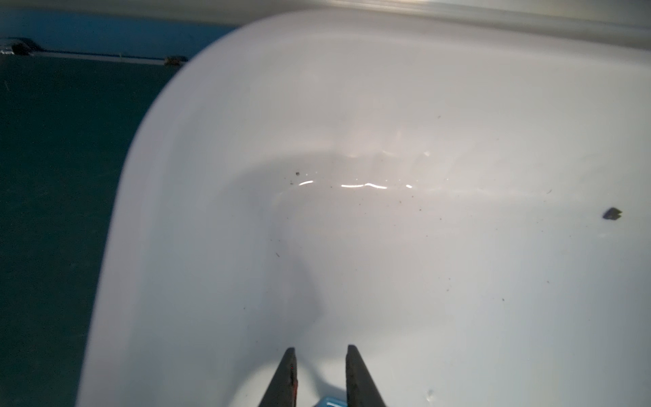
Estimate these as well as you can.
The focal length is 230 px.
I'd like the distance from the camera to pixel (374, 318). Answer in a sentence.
Pixel (374, 318) is at a depth of 11.3 cm.
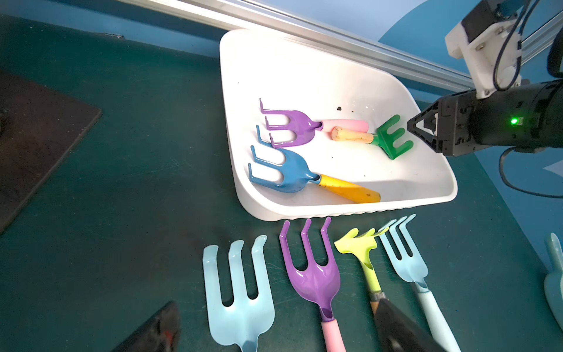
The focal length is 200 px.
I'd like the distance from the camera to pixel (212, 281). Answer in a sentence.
Pixel (212, 281) is at a depth of 19.4 cm.
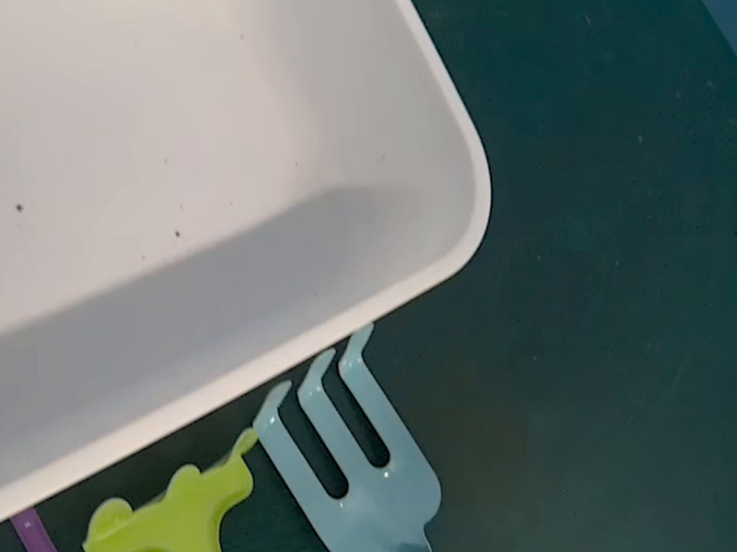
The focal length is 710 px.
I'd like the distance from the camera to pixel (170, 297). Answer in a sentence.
Pixel (170, 297) is at a depth of 28.9 cm.
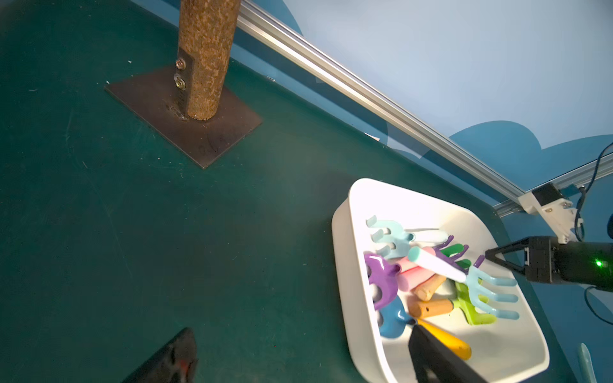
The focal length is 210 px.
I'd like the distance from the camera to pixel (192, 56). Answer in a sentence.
Pixel (192, 56) is at a depth of 22.1 cm.
